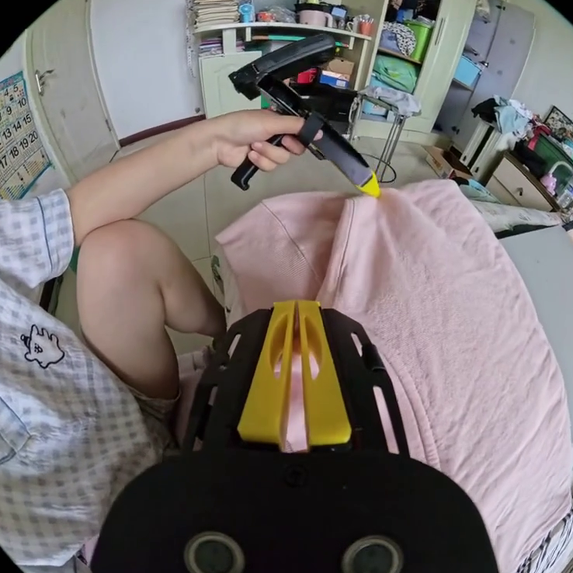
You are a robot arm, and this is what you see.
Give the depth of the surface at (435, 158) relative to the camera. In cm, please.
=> 150.9cm
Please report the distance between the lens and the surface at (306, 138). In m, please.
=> 0.218m
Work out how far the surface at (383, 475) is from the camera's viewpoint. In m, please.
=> 0.037m
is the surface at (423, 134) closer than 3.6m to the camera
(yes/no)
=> yes
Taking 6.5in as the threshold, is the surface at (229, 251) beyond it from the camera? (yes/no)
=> yes
